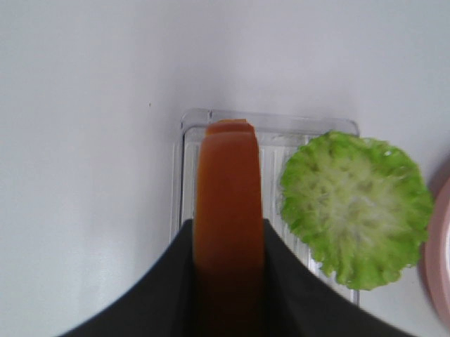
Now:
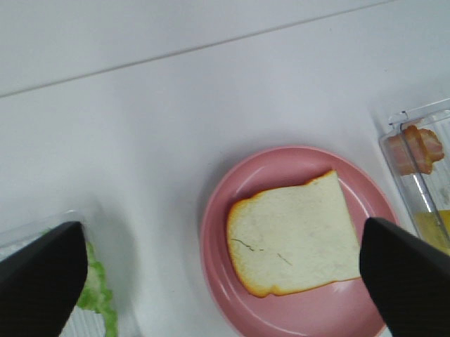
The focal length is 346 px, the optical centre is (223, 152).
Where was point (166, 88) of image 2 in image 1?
[432, 30]
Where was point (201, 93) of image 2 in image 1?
out of view
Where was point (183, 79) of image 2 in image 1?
out of view
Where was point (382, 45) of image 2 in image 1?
out of view
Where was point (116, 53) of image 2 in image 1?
out of view
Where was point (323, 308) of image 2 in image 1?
out of view
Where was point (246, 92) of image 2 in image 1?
out of view
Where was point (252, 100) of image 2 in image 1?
out of view
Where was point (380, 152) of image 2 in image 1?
out of view
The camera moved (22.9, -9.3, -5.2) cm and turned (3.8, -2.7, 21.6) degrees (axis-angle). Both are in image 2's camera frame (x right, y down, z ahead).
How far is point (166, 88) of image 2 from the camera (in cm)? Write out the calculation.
Same point in image 1: (432, 30)
Lens distortion: small
Corrected for the turn = (432, 30) rotated by (-3.8, 2.7, -21.6) degrees = (392, -19)
Shift in x = 392 - 166 = 226 px
Pixels from centre = 392 - 223 = 169 px
Depth = (focal length × move right - pixels from centre × move ahead) / shift = (346 × 22.9 - 169 × (-5.2)) / 226 = (7923.4 - (-878.8)) / 226 = 8802.2 / 226 = 38.9 cm
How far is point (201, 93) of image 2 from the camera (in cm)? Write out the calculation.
Same point in image 1: out of view, so can't triangulate
Depth by eye ≈ 39.5 cm
